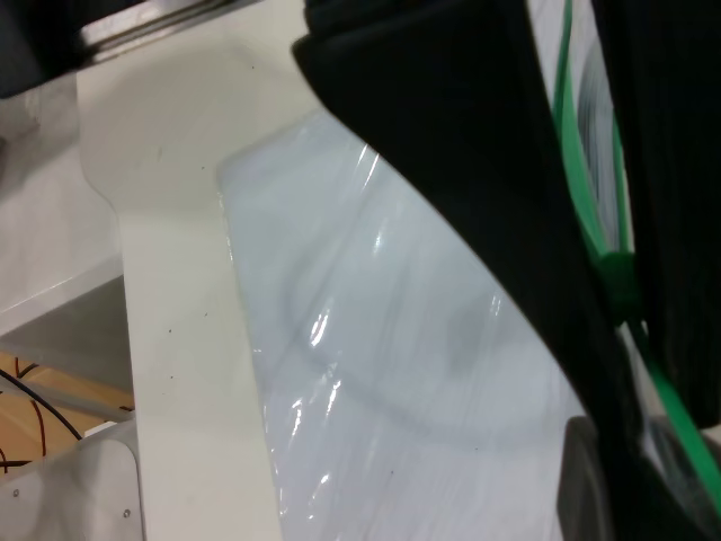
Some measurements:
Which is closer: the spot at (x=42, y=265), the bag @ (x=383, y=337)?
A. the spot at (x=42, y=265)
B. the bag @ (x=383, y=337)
B.
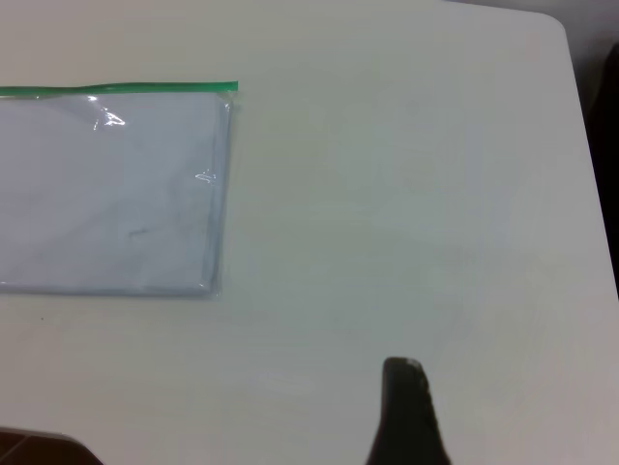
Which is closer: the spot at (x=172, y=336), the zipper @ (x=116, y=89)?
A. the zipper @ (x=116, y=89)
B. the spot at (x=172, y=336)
B.
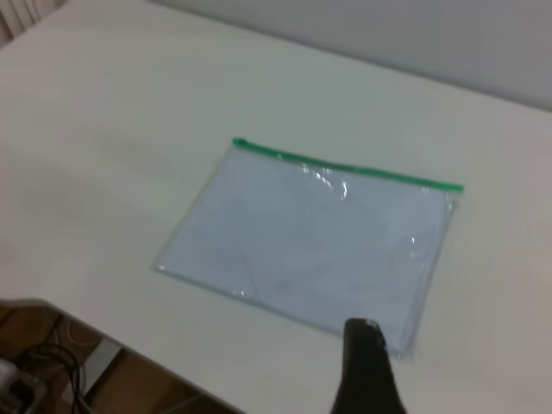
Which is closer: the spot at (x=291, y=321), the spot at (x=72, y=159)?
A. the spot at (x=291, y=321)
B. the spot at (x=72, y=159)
A.
